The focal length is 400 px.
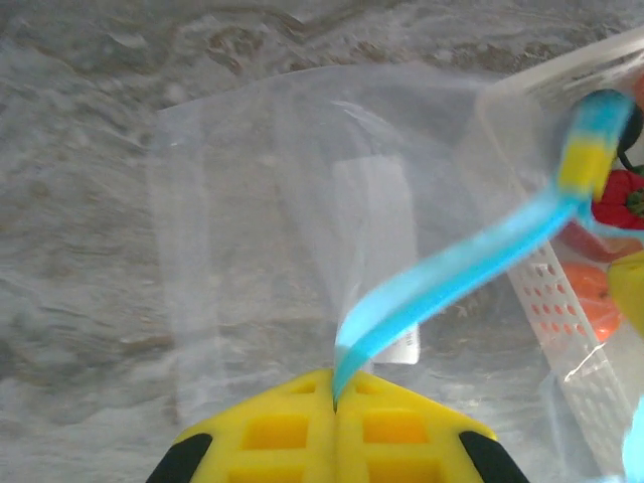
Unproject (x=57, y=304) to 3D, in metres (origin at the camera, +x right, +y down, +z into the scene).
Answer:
(-0.216, 0.050, 0.314)

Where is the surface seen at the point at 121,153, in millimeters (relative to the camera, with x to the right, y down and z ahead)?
(-177, -76, 338)

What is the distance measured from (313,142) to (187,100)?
11.8cm

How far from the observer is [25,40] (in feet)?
1.154

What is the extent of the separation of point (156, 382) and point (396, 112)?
30.5 cm

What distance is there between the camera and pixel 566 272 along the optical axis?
11.99 inches

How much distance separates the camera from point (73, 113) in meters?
0.342

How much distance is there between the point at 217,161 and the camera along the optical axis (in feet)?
1.118

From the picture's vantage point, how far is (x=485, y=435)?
6.2 centimetres

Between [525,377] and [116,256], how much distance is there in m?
0.351

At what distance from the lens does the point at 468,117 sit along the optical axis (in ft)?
1.177

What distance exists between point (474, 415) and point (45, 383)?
33.8cm

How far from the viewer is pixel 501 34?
14.74 inches

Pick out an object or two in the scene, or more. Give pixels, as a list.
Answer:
- zipper (443,281)

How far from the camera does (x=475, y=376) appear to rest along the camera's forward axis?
319 millimetres

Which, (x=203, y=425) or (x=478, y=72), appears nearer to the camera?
(x=203, y=425)

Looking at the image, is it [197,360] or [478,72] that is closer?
[197,360]

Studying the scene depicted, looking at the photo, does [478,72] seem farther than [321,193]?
Yes
